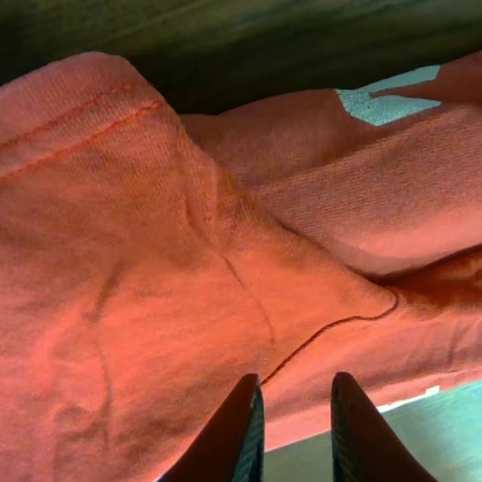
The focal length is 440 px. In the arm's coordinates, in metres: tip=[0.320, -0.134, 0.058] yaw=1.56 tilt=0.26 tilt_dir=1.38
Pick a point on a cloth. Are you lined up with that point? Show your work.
Cloth: pixel (119, 292)
Going straight down, the gripper lands at: (263, 289)
Gap right in the picture ≈ -0.040 m
Gap up in the picture ≈ 0.005 m
Picture right, in the arm's axes = (cos(yaw), sin(yaw)) = (cos(1.56), sin(1.56)) = (0.011, 1.000)
Picture up, in the arm's axes = (-sin(yaw), cos(yaw)) = (-1.000, 0.011)
Move = gap right × picture right + gap up × picture up = -0.040 × (0.011, 1.000) + 0.005 × (-1.000, 0.011) = (-0.005, -0.040) m
Target = tip + move = (0.320, -0.134) + (-0.005, -0.040) = (0.315, -0.174) m
Distance to move = √((-0.005)² + (-0.040)²) = 0.040 m
Lined up (within 0.02 m)? 0.040 ≥ 0.02, so no
